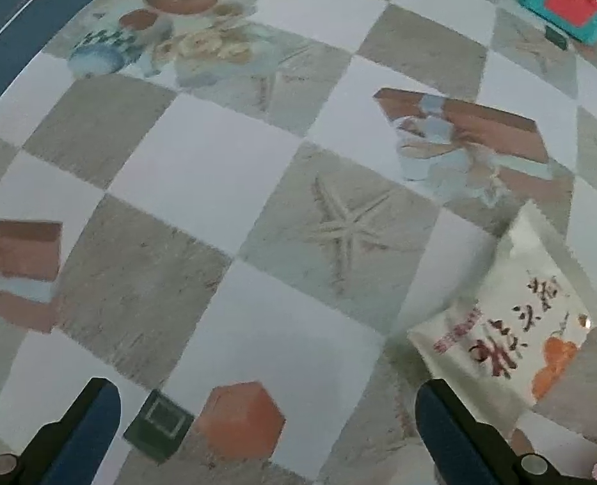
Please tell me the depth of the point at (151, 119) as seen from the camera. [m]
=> ~0.170 metres
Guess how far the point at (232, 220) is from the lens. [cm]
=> ~15.5 centimetres
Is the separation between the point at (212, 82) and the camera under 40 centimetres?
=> yes
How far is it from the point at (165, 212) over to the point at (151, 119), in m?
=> ~0.050 metres
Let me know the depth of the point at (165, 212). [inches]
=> ~6.1 inches
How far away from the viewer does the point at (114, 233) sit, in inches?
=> ~6.0 inches
